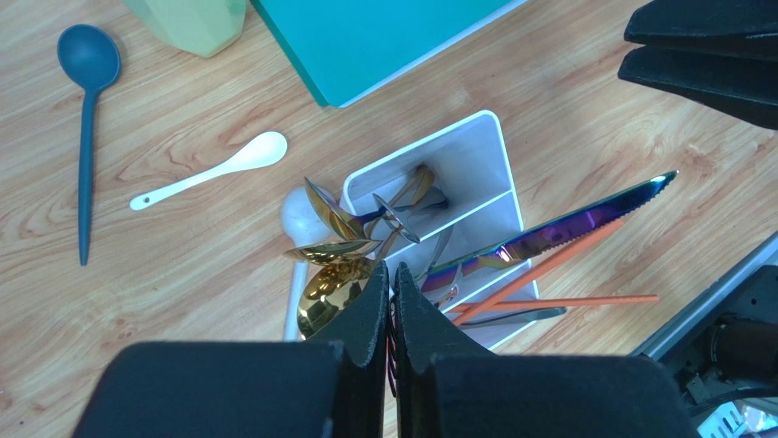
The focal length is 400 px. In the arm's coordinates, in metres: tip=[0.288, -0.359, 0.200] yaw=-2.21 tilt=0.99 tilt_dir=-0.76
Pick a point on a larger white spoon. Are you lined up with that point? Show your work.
Larger white spoon: pixel (301, 219)
Spot straight below the gripper: (352, 267)
Gap right in the picture ≈ -0.042 m
Gap up in the picture ≈ 0.037 m
Picture right, in the arm's axes = (cos(yaw), sin(yaw)) = (cos(-2.21), sin(-2.21)) = (-0.597, -0.803)
Picture up, in the arm's axes = (-sin(yaw), cos(yaw)) = (0.803, -0.597)
Move = gap right · picture right + gap up · picture up = -0.042 · (-0.597, -0.803) + 0.037 · (0.803, -0.597) = (0.055, 0.012) m
New position = tip + move = (0.288, -0.359) + (0.055, 0.012) = (0.343, -0.347) m
Length of the move = √(0.055² + 0.012²) = 0.056 m
Lined up (within 0.02 m)? 0.056 ≥ 0.02, so no
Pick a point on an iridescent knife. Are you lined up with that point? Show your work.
Iridescent knife: pixel (567, 224)
Spot straight below the gripper: (352, 267)
Gap right in the picture ≈ 0.119 m
Gap up in the picture ≈ 0.028 m
Picture right, in the arm's axes = (cos(yaw), sin(yaw)) = (cos(-2.21), sin(-2.21)) = (-0.597, -0.803)
Picture up, in the arm's axes = (-sin(yaw), cos(yaw)) = (0.803, -0.597)
Move = gap right · picture right + gap up · picture up = 0.119 · (-0.597, -0.803) + 0.028 · (0.803, -0.597) = (-0.049, -0.112) m
New position = tip + move = (0.288, -0.359) + (-0.049, -0.112) = (0.239, -0.471) m
Length of the move = √((-0.049)² + (-0.112)²) = 0.122 m
Lined up (within 0.02 m)? 0.122 ≥ 0.02, so no
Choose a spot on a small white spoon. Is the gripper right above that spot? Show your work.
Small white spoon: pixel (215, 169)
Spot straight below the gripper: (352, 267)
Gap right in the picture ≈ -0.111 m
Gap up in the picture ≈ 0.077 m
Picture right, in the arm's axes = (cos(yaw), sin(yaw)) = (cos(-2.21), sin(-2.21)) = (-0.597, -0.803)
Picture up, in the arm's axes = (-sin(yaw), cos(yaw)) = (0.803, -0.597)
Move = gap right · picture right + gap up · picture up = -0.111 · (-0.597, -0.803) + 0.077 · (0.803, -0.597) = (0.128, 0.043) m
New position = tip + move = (0.288, -0.359) + (0.128, 0.043) = (0.416, -0.316) m
Length of the move = √(0.128² + 0.043²) = 0.135 m
Lined up (within 0.02 m)? 0.135 ≥ 0.02, so no
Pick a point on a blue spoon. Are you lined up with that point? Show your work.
Blue spoon: pixel (86, 137)
Spot straight below the gripper: (352, 267)
Gap right in the picture ≈ -0.201 m
Gap up in the picture ≈ 0.095 m
Picture right, in the arm's axes = (cos(yaw), sin(yaw)) = (cos(-2.21), sin(-2.21)) = (-0.597, -0.803)
Picture up, in the arm's axes = (-sin(yaw), cos(yaw)) = (0.803, -0.597)
Move = gap right · picture right + gap up · picture up = -0.201 · (-0.597, -0.803) + 0.095 · (0.803, -0.597) = (0.196, 0.105) m
New position = tip + move = (0.288, -0.359) + (0.196, 0.105) = (0.484, -0.254) m
Length of the move = √(0.196² + 0.105²) = 0.222 m
Lined up (within 0.02 m)? 0.222 ≥ 0.02, so no
